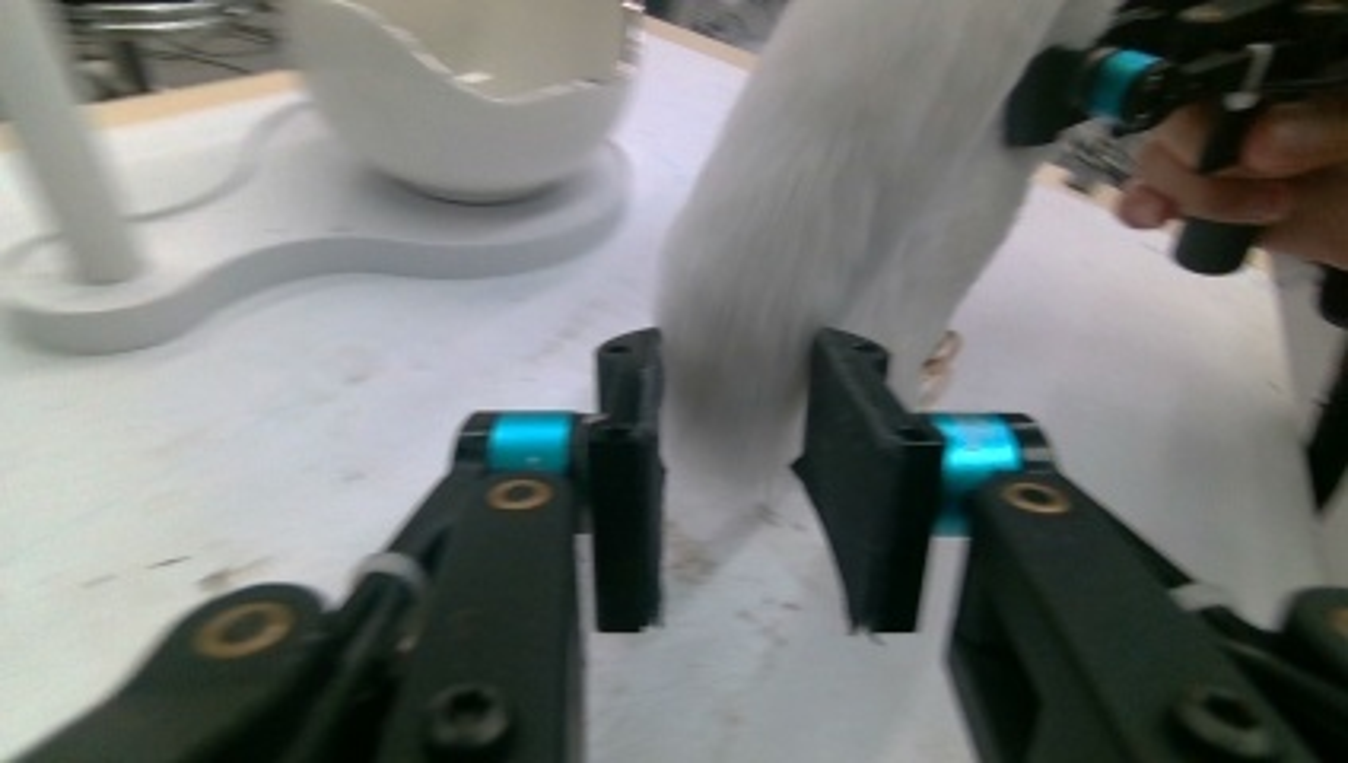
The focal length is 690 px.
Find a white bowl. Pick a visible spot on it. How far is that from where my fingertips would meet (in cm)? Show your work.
Where the fingertips would meet: at (733, 427), depth ≈ 11.4 cm
White bowl: at (503, 106), depth ≈ 24.0 cm
Forward = object depth - fingertip depth = 24.0 - 11.4 = 12.6 cm
Right of the fingertips ≈ -6.9 cm
Down from the fingertips ≈ -10.4 cm
Straight-line distance = sqrt(forward^2 + right^2 + down^2) = sqrt(12.6^2 + (-6.9)^2 + (-10.4)^2) = 17.7 cm
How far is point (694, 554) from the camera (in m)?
0.197
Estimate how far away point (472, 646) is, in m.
0.053
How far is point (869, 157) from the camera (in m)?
0.125
